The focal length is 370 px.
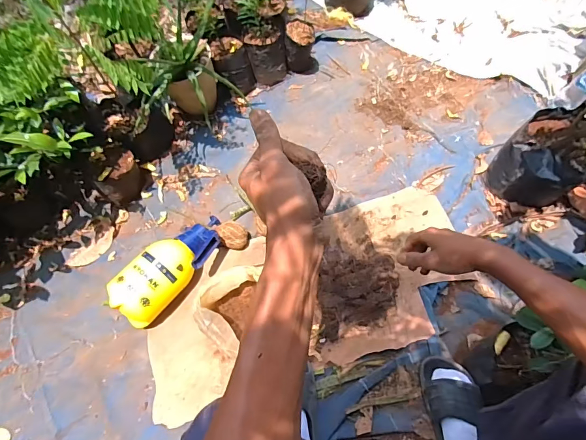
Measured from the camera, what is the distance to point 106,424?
785 mm

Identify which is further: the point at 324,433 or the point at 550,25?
the point at 550,25

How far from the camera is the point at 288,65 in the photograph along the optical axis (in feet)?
3.824

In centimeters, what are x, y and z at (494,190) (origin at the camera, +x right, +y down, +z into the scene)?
(52.9, -7.6, 95.8)

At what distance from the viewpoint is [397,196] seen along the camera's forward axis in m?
0.993

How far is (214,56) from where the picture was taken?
1.083 m

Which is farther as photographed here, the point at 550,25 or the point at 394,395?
the point at 550,25

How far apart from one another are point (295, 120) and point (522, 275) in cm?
83.1

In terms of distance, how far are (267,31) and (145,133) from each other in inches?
18.83

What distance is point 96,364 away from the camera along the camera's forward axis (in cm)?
85.3

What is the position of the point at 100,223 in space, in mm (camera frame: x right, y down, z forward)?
(-532, 10, 1012)

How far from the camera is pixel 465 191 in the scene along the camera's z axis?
979 millimetres

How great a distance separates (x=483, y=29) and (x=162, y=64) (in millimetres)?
1061

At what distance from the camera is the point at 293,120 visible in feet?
3.646

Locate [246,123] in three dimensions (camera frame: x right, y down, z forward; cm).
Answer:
(-14.4, -30.0, 113.1)

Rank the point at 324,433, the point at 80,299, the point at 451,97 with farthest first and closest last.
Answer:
the point at 451,97
the point at 80,299
the point at 324,433

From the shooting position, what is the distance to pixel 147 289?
0.819 metres

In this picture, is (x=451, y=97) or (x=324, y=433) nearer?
(x=324, y=433)

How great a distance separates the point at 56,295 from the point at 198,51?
749 mm

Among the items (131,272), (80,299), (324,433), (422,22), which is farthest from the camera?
(422,22)

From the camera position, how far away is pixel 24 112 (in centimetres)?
76.4

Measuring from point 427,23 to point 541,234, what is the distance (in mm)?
829

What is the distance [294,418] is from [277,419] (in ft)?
0.063
